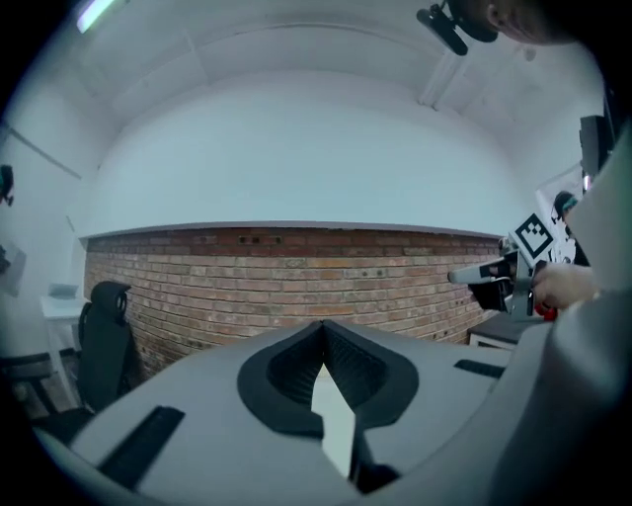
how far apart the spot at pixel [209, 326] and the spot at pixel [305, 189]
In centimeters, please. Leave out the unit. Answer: 85.6
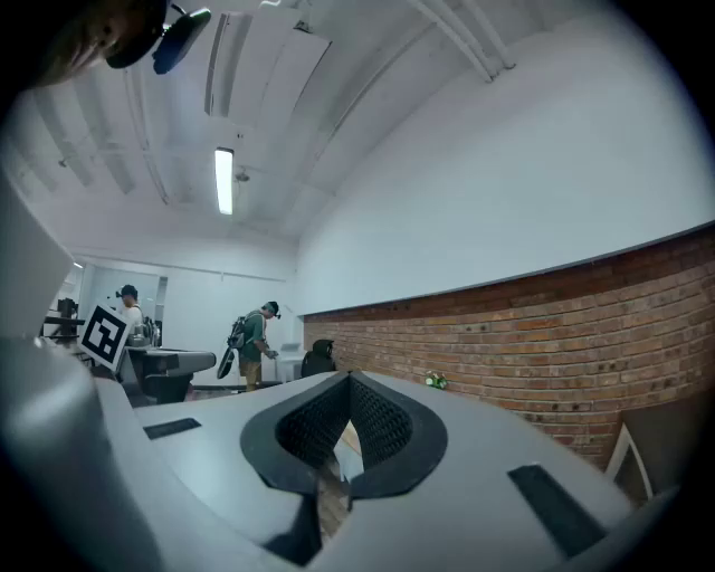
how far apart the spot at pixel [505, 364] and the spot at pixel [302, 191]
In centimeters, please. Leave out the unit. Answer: 284.7
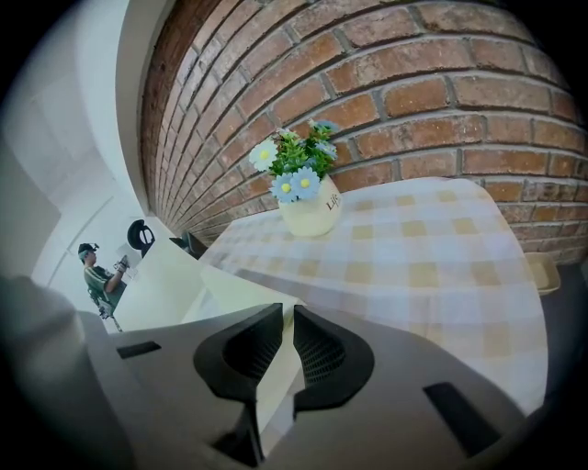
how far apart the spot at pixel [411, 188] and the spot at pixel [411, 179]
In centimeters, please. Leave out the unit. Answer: 2.9
